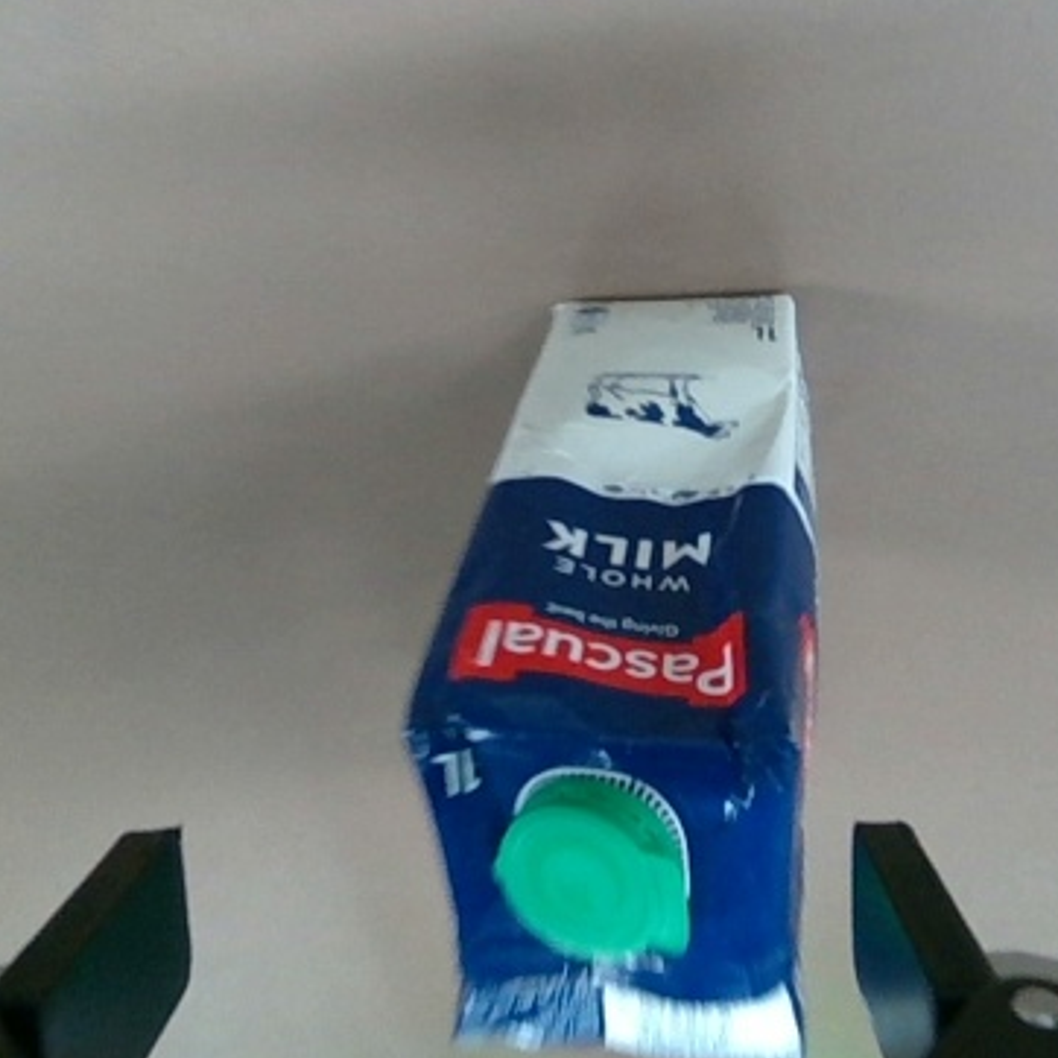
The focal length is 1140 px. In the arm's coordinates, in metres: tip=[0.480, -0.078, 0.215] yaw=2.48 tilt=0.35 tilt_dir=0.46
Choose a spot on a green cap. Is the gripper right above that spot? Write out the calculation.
Green cap: at (591, 857)
Going straight down, the gripper lands at: (565, 678)
Offset right in the picture ≈ 0.008 m
Offset up in the picture ≈ -0.017 m
Picture right, in the arm's axes = (cos(yaw), sin(yaw)) = (cos(2.48), sin(2.48)) = (-0.789, 0.614)
Picture up, in the arm's axes = (-sin(yaw), cos(yaw)) = (-0.614, -0.789)
Move = offset right × picture right + offset up × picture up = 0.008 × (-0.789, 0.614) + (-0.017) × (-0.614, -0.789) = (0.004, 0.018) m
Goal = tip + move = (0.480, -0.078) + (0.004, 0.018) = (0.484, -0.060) m
Length of the move = √(0.004² + 0.018²) = 0.018 m
Lined up (within 0.02 m)? 0.018 < 0.02, so yes
